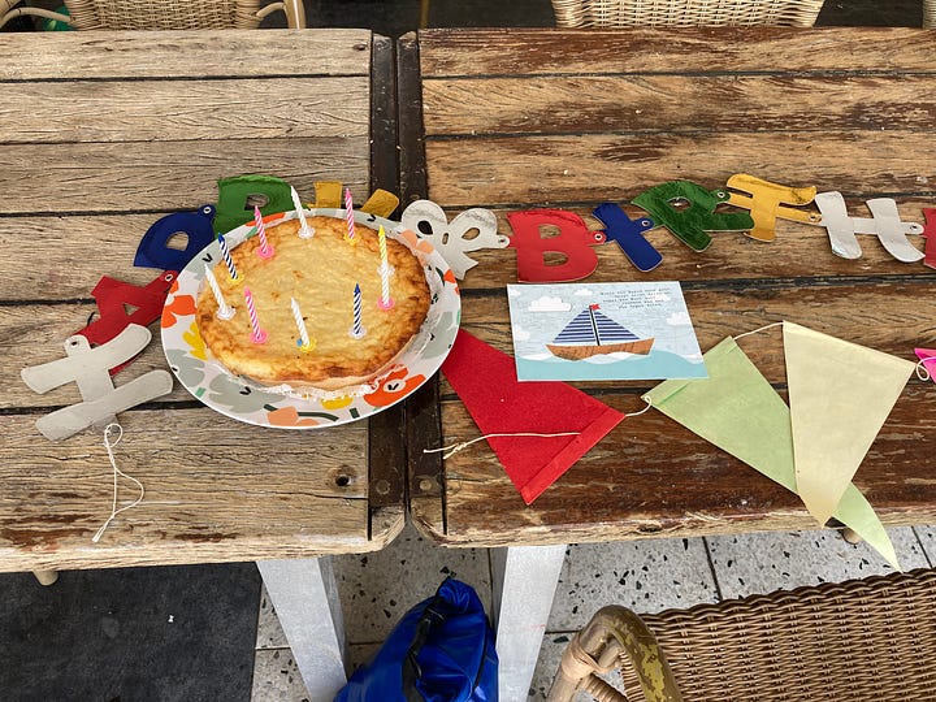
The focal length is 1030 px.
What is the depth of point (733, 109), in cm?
115.4
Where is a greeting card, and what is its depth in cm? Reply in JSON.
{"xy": [603, 330], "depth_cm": 91.7}
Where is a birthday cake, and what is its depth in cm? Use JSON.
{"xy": [319, 304], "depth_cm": 88.2}
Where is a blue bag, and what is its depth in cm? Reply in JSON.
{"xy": [433, 654], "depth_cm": 113.5}
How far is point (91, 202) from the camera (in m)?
1.000
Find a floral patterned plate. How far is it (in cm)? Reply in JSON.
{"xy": [297, 406], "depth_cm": 83.3}
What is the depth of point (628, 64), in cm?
121.1
